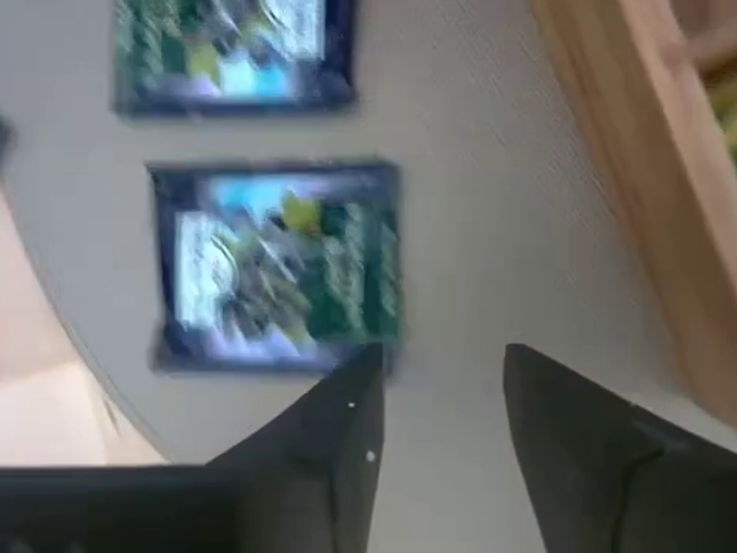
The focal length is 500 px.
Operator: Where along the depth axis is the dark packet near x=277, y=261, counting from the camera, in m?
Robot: Depth: 0.150m.
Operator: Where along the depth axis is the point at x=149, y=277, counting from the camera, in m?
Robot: Depth: 0.163m.
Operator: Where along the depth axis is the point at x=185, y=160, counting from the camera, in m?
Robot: Depth: 0.160m.
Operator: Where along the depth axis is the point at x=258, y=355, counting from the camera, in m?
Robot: Depth: 0.152m.
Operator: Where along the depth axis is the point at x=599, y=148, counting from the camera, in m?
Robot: Depth: 0.131m.
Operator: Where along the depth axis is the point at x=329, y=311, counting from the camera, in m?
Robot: Depth: 0.148m.
